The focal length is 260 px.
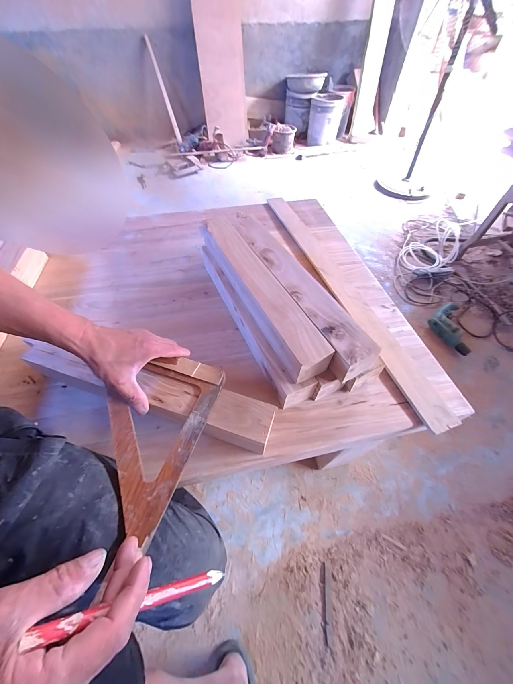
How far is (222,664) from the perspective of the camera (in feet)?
1.982

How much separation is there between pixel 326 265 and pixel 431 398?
1.249ft

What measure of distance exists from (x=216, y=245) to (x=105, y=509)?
0.483 meters

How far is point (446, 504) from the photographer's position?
0.844 meters

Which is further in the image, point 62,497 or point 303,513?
point 303,513

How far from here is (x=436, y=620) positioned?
68.9cm

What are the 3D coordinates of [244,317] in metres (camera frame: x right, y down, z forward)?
(-0.024, -0.047, 0.498)

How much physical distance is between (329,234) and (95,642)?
0.876 meters

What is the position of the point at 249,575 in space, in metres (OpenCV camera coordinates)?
(-0.021, 0.665, 0.730)

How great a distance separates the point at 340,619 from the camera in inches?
27.12

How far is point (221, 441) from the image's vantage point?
1.339ft

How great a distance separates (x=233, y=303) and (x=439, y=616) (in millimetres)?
1001

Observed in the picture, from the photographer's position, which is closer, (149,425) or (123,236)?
(149,425)

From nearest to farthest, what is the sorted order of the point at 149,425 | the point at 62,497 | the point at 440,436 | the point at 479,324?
the point at 62,497 → the point at 149,425 → the point at 440,436 → the point at 479,324

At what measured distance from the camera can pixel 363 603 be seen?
2.328 feet

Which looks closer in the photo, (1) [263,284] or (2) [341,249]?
(1) [263,284]

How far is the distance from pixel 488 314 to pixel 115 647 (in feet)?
5.463

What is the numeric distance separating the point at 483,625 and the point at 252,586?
621 millimetres

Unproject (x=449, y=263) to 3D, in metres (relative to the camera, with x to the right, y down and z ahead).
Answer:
(1.116, -0.452, 1.481)

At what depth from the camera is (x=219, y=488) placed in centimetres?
81.5

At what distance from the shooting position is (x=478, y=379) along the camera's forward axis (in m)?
1.049

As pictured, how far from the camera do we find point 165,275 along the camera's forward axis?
64.9cm

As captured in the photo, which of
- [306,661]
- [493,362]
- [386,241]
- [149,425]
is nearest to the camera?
[149,425]
